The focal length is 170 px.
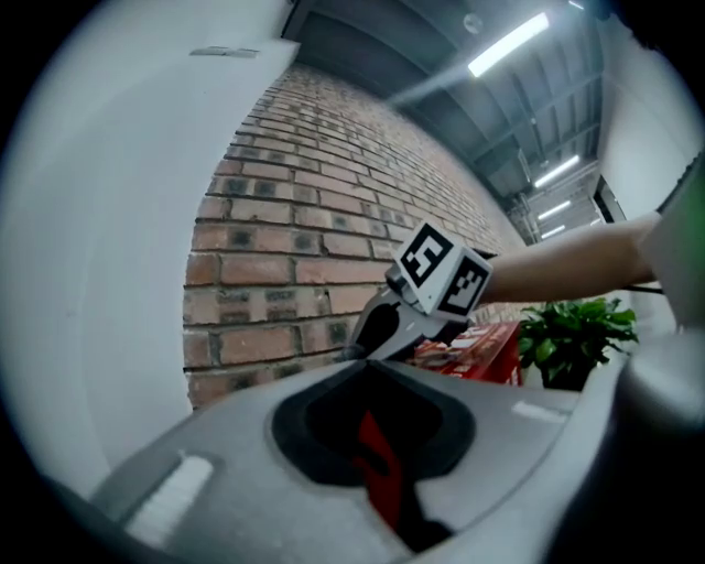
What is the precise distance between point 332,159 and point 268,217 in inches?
11.74

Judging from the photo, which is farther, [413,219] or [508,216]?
[508,216]

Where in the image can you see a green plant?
[573,336]

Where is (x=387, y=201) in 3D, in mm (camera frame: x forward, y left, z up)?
(494, -87, 243)

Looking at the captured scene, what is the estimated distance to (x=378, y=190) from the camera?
491 mm

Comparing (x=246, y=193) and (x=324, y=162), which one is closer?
(x=246, y=193)

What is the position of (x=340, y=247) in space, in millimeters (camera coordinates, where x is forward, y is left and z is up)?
(349, 40, 65)

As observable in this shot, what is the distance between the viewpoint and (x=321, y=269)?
0.310 meters

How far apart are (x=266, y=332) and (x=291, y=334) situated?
1.57 inches

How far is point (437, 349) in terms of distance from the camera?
9.60 inches

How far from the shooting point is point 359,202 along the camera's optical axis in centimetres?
42.6

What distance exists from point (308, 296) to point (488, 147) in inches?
130.54

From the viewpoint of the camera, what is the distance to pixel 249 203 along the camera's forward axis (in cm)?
27.2

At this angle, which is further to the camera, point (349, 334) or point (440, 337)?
point (349, 334)

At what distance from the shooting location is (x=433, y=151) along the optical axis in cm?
113.4

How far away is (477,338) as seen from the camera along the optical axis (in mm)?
242

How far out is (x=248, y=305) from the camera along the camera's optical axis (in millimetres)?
227

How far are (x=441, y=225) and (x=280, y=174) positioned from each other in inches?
24.26
